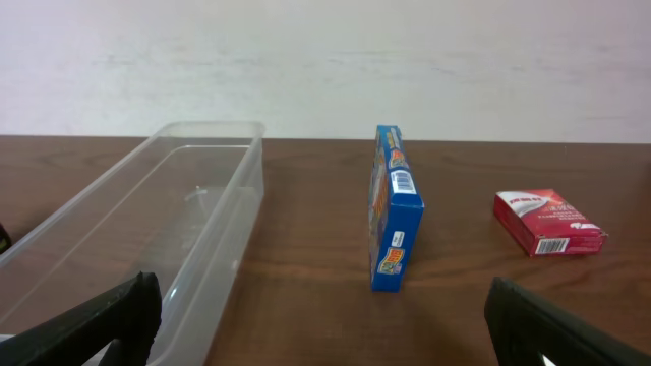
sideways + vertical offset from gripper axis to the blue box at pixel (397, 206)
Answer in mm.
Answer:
right 58 millimetres and down 55 millimetres
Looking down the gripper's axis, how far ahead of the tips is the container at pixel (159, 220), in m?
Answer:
about 0.27 metres
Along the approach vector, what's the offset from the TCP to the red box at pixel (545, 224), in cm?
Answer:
about 22 centimetres
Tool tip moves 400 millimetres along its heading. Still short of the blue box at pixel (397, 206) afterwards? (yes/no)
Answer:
no
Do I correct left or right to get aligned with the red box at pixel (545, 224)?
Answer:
right
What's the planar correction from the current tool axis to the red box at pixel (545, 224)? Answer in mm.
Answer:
right 230 millimetres and down 110 millimetres
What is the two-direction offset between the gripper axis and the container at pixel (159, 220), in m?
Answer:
left 0.20 metres and down 0.14 metres
